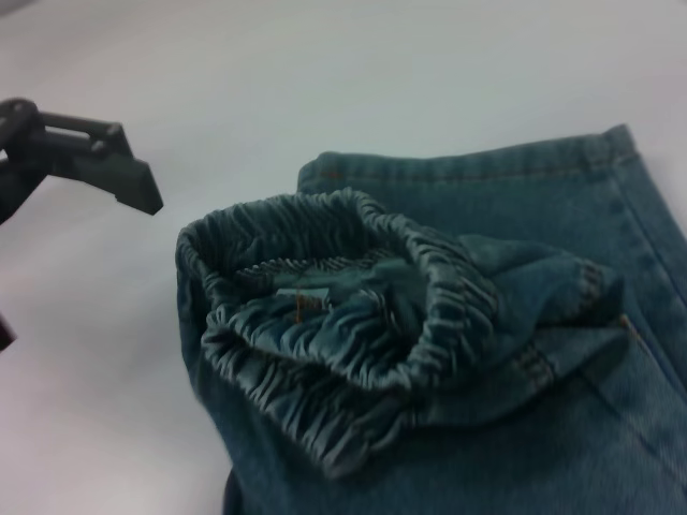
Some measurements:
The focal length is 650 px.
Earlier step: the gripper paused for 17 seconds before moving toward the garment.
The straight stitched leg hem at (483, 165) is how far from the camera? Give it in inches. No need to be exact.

15 inches

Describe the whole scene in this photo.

A piece of blue denim clothing with a gathered elastic band lies partly bunched up on a plain pale surface. A dark gripper part reaches in from the left edge. The picture is a little blurry.

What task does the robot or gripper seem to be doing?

It seems to be handling a piece of clothing, perhaps to straighten or fold it.

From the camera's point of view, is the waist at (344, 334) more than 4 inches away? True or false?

true

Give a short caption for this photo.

Crumpled denim garment beside a gripper

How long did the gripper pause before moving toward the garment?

It paused for 17 seconds.

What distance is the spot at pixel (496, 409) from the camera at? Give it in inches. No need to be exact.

10 inches

